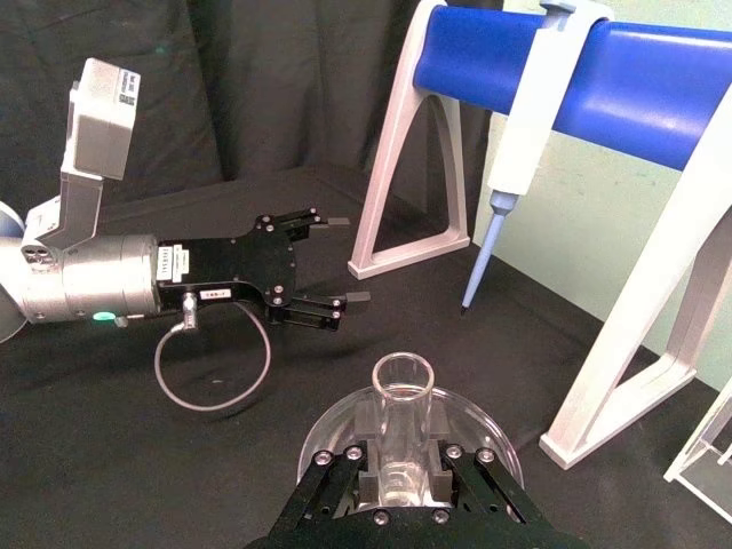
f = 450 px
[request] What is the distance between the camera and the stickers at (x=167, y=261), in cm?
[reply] The depth is 31.5 cm.
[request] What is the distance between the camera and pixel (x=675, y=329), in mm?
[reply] Looks like 364 mm.
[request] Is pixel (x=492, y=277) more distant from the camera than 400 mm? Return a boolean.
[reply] True
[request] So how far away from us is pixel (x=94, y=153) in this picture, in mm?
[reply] Estimated at 212 mm.
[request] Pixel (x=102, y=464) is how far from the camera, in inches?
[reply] Around 12.6 in.
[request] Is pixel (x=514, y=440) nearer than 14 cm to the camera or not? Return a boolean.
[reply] False
